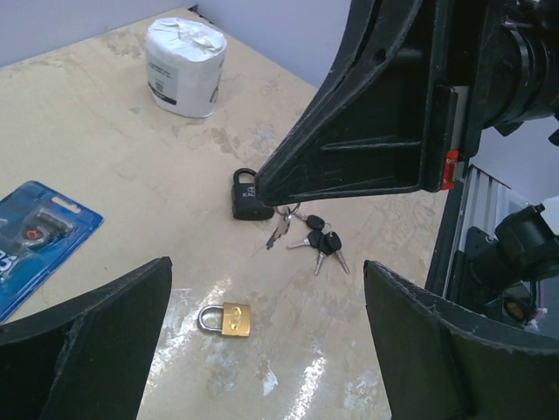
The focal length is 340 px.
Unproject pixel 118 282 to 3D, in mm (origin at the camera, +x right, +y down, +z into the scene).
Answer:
(-56, 23, 113)

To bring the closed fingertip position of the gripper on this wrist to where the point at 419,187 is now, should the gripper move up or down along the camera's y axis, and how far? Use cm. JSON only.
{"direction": "up", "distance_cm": 3.7}

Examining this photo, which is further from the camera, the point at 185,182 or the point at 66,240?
the point at 185,182

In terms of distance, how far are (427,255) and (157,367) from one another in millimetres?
424

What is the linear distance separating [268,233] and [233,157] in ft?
0.471

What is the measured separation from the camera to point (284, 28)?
74.4 centimetres

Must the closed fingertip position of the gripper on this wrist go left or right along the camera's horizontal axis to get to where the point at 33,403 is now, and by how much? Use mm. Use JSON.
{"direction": "left", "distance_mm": 41}

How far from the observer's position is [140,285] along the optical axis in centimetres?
11.5

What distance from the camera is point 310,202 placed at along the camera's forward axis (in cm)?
53.6

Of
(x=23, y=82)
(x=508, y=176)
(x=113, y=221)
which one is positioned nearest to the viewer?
(x=113, y=221)

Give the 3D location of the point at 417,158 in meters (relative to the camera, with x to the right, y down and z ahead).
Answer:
(0.064, -0.026, 0.166)

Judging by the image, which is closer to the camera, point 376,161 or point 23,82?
point 376,161

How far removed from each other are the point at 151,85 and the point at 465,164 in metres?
0.504

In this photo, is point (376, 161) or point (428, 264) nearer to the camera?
point (376, 161)

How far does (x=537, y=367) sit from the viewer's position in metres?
0.049

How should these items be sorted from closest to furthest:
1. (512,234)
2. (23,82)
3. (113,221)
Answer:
(113,221) → (512,234) → (23,82)

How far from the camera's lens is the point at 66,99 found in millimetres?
500

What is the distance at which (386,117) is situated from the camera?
0.164 metres

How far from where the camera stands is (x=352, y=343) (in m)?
0.419

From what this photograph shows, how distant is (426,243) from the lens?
0.566 metres

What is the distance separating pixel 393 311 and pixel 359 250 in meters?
0.410

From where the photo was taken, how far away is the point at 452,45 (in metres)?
0.155

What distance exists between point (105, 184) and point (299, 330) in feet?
1.011

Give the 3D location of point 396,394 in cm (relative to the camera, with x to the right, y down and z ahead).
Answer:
(3.5, 5.7, 10.6)

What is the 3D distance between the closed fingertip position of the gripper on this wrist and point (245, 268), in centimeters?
29.2

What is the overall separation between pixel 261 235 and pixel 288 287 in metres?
0.081

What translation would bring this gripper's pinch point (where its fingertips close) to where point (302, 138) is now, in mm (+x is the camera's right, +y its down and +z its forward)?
(16, -58, 6)
